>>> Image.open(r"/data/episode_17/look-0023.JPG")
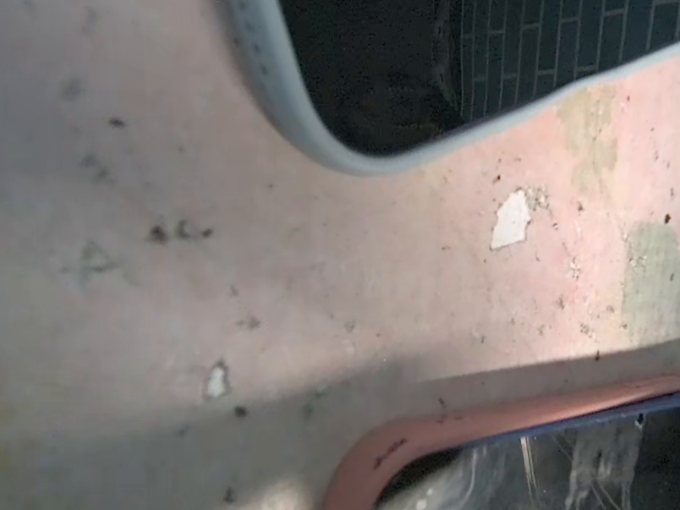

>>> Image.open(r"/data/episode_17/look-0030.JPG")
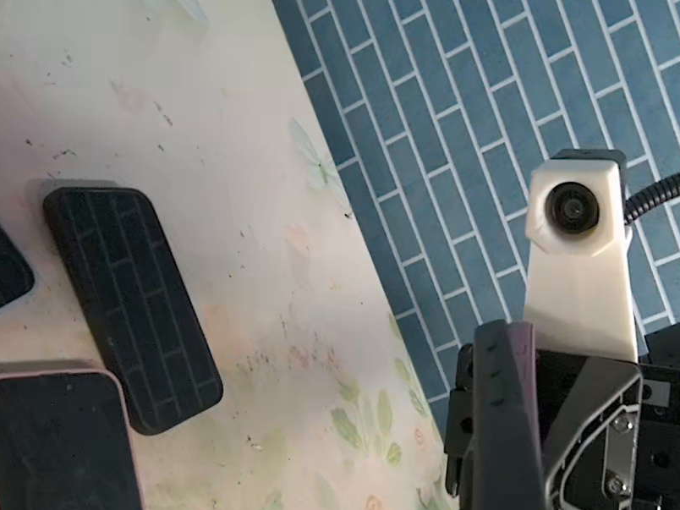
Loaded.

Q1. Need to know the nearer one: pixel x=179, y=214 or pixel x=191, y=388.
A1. Pixel x=191, y=388

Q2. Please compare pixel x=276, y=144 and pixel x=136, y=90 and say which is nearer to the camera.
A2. Pixel x=136, y=90

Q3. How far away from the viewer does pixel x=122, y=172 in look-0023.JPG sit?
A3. About 7.8cm

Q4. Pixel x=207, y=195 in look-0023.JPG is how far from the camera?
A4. About 8.2cm

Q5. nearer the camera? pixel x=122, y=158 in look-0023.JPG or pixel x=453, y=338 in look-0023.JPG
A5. Pixel x=122, y=158 in look-0023.JPG

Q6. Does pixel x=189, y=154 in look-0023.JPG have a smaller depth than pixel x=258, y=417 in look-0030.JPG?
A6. Yep

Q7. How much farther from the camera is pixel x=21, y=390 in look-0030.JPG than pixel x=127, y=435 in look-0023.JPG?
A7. 25.4cm

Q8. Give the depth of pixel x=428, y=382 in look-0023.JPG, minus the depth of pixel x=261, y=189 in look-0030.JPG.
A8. -49.9cm

